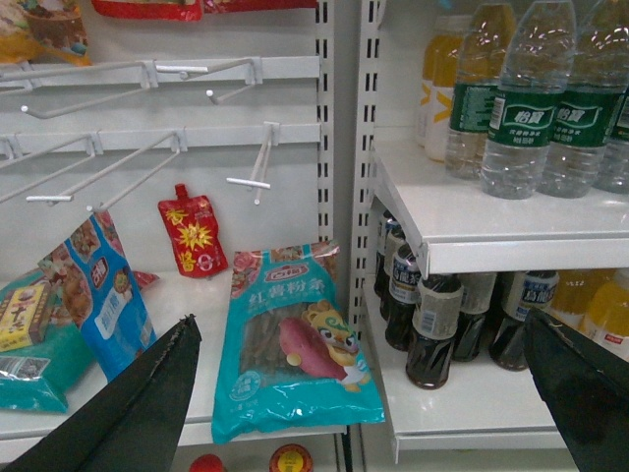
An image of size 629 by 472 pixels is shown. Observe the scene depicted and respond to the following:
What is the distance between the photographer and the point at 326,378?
0.491 meters

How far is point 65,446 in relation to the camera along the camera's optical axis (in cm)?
6.1

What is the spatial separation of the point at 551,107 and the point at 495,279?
28.1cm

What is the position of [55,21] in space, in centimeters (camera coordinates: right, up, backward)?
(-34.1, 29.0, -50.4)

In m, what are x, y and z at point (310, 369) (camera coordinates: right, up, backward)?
(-0.016, -0.155, -0.498)

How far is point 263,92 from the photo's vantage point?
24.52 inches

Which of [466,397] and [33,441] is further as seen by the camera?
[466,397]

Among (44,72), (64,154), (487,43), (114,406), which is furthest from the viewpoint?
(64,154)

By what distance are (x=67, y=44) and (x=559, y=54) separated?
23.44 inches

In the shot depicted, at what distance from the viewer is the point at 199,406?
498 mm

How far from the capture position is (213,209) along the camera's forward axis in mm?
722

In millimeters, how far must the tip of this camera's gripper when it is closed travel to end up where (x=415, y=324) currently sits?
473

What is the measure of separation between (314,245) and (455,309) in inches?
12.58

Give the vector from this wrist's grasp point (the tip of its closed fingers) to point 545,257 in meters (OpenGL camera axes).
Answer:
(0.207, 0.013, -0.280)

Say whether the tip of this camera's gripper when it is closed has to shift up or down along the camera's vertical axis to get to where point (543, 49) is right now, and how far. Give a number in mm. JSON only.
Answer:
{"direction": "up", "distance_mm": 214}

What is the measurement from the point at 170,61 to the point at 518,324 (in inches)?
25.06

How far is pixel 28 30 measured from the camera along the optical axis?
511 millimetres

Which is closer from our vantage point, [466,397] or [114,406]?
[114,406]

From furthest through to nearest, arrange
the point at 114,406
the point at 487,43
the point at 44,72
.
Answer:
the point at 44,72
the point at 487,43
the point at 114,406

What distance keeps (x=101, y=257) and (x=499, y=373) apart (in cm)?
58.7

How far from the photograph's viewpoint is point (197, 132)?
621 millimetres

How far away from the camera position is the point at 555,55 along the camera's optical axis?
37.9 cm

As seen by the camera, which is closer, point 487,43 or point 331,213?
point 487,43

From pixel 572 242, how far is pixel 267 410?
0.370 meters

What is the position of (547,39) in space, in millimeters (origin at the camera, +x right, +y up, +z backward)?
(217, 199, -377)

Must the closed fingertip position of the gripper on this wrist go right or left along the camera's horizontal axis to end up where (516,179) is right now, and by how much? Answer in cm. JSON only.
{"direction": "right", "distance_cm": 20.8}

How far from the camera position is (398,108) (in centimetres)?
65.8
